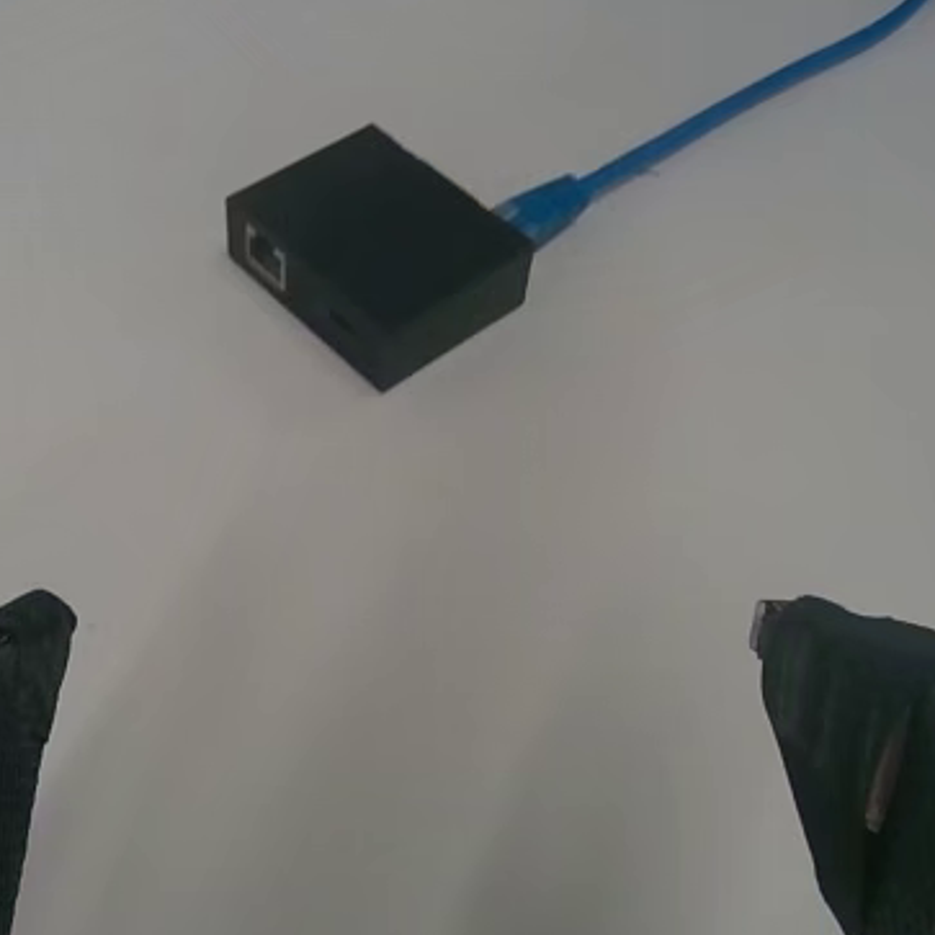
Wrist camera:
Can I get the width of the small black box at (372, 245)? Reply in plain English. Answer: In reality, the small black box at (372, 245) is 5.8 cm wide.
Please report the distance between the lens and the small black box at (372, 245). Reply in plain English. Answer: The small black box at (372, 245) sits 22.1 cm from the camera.
